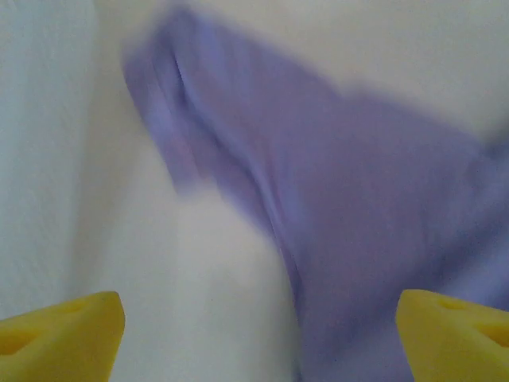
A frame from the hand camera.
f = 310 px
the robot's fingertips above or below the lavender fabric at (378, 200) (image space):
Below.
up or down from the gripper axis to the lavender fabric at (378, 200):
Down.
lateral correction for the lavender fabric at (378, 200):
Right.
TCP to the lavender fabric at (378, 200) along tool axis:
11.8 centimetres.
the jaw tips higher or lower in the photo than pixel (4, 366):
Higher.
